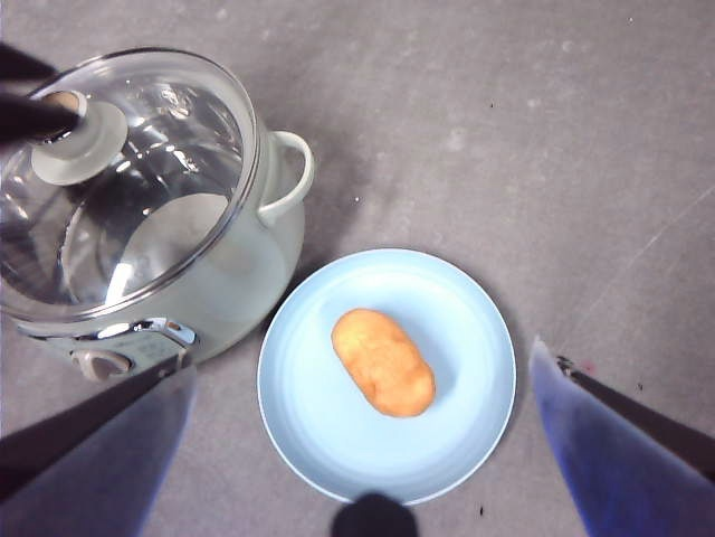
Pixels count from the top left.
1. Next: pixel (x=210, y=283) or pixel (x=136, y=72), which is closer to the camera?
Pixel (x=210, y=283), by the look of it.
2. how about pixel (x=51, y=311), is it farther than 60 cm from the camera
Nope.
3. Need depth of pixel (x=446, y=503) from the camera. A rough figure will do.
Close to 36 cm.
4. Out of pixel (x=598, y=512) and pixel (x=697, y=53), which one is the farther away?
Probably pixel (x=697, y=53).
5. What depth would a depth sensor at the camera report for pixel (x=447, y=236)? A rough figure will do.
About 46 cm.
6. How far apart, point to point, are pixel (x=136, y=72) and pixel (x=447, y=236)? A rough figure will do.
~30 cm
7. If I drew a straight line from pixel (x=446, y=503) to pixel (x=598, y=512), how long would it be? A rough figure will do.
approx 32 cm
